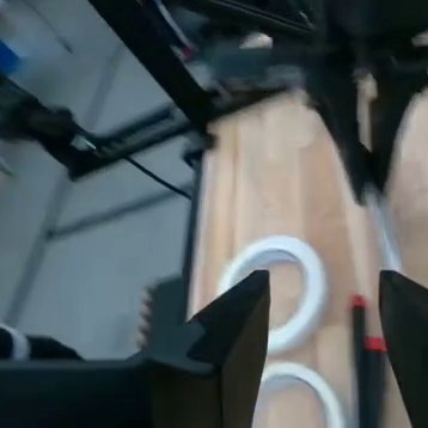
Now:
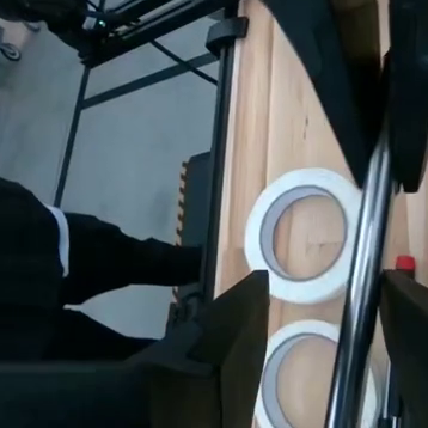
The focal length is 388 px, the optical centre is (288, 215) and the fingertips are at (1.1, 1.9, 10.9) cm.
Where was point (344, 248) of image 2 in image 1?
[306, 297]
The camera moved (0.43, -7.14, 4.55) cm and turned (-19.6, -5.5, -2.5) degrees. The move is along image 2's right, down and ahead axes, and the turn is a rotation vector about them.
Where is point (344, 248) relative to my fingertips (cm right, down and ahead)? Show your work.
Match in image 1: (306, 297)
Lens distortion: small
Without the rotation = (306, 297) rotated by (19.6, 5.5, 2.5) degrees = (343, 164)
Shift in y = 164 - 248 = -84 px
Pixels from centre = 164 - 215 = -51 px
Depth = (focal length * move down - pixels from centre * move ahead) / shift = (388 * (-7.14) - (-51) * 4.55) / (-84) = (-2770.32 - (-232.05)) / (-84) = -2538.27 / (-84) = 30.2 cm
Right of the camera = (x - centre x) * depth / focal length = (344 - 288) * 30.2 / 388 = 4.4 cm
Down from the camera = (y - centre y) * depth / focal length = (248 - 215) * 30.2 / 388 = 2.6 cm
Offset = (right, down, depth) - fingertips = (4.4, 2.6, 30.2) - (1.1, 1.9, 10.9) = (3.3, 0.7, 19.3) cm
If I closed now, would that point be between the fingertips? no
